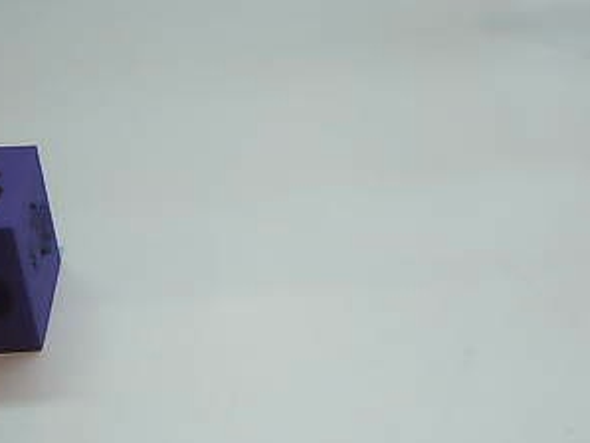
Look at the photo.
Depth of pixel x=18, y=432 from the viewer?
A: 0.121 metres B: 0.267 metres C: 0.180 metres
B

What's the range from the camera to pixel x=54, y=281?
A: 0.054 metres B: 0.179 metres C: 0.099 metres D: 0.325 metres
D

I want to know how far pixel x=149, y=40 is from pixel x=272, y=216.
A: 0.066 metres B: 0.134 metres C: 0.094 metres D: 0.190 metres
D

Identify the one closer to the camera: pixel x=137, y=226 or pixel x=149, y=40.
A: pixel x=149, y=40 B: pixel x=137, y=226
B

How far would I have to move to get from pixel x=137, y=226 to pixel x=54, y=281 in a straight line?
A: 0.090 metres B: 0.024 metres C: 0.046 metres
C

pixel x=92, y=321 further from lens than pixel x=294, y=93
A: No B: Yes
A

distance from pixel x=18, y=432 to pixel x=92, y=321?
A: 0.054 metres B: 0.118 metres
A

